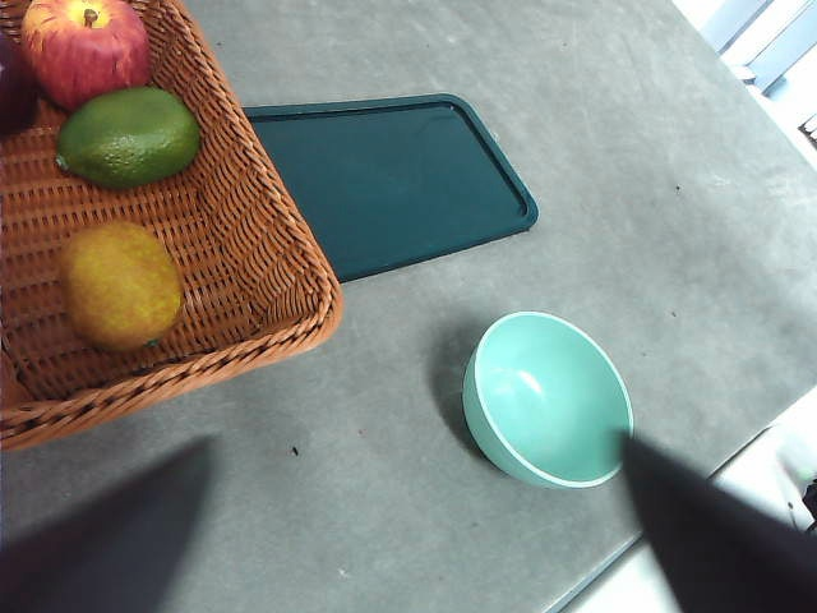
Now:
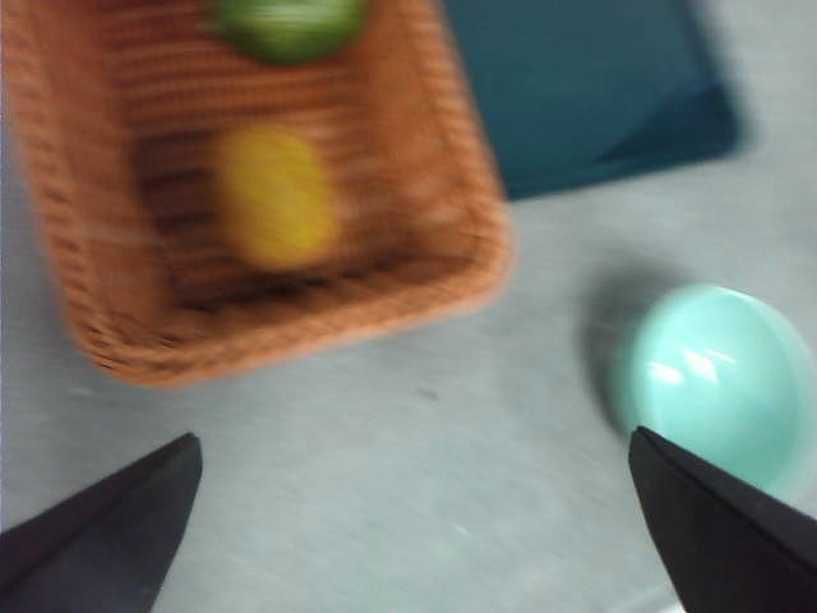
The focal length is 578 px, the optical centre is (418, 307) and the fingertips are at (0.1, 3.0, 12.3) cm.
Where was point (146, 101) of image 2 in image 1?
[2, 229]
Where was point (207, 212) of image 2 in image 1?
[62, 313]
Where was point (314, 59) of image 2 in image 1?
[157, 182]
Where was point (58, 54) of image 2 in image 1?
out of view
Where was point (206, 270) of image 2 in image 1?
[60, 364]
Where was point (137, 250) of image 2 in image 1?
out of view
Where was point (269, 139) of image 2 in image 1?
[116, 233]
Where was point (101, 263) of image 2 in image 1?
out of view
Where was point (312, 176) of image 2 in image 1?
[158, 260]
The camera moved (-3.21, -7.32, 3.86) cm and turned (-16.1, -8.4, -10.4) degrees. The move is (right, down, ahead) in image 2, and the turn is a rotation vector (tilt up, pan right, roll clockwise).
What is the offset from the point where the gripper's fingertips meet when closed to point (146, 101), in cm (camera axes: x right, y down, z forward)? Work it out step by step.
Match in image 1: (2, 229)
Lens distortion: small
Corrected for the turn = (2, 229) rotated by (16.1, 8.4, 10.4) degrees = (122, -1)
Shift in y = -1 - 101 = -102 px
Pixels from centre = -1 - 307 = -308 px
Depth = (focal length × move down - pixels from centre × move ahead) / shift = (578 × (-7.32) - (-308) × 3.86) / (-102) = (-4230.96 - (-1188.88)) / (-102) = -3042.08 / (-102) = 29.8 cm
Right of the camera ≈ -13.9 cm
Down from the camera ≈ -10.5 cm
From the fingertips = (right, down, depth) - fingertips = (-13.9, -10.5, 29.8) - (0.1, 3.0, 12.3) = (-14.0, -13.5, 17.5) cm
If I closed now, would that point be between the fingertips? no
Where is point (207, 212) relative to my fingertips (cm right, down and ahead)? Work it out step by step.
Match in image 1: (62, 313)
Lens distortion: small
Corrected for the turn = (62, 313) rotated by (16.1, 8.4, 10.4) degrees = (174, 96)
Shift in y = 96 - 212 = -116 px
Pixels from centre = 96 - 307 = -211 px
Depth = (focal length × move down - pixels from centre × move ahead) / shift = (578 × (-7.32) - (-211) × 3.86) / (-116) = (-4230.96 - (-814.46)) / (-116) = -3416.5 / (-116) = 29.5 cm
Right of the camera = (x - centre x) × depth / focal length = (207 - 418) × 29.5 / 578 = -10.8 cm
Down from the camera = (y - centre y) × depth / focal length = (212 - 307) × 29.5 / 578 = -4.8 cm
From the fingertips = (right, down, depth) - fingertips = (-10.8, -4.8, 29.5) - (0.1, 3.0, 12.3) = (-10.9, -7.8, 17.2) cm
If I closed now, would that point be between the fingertips? no
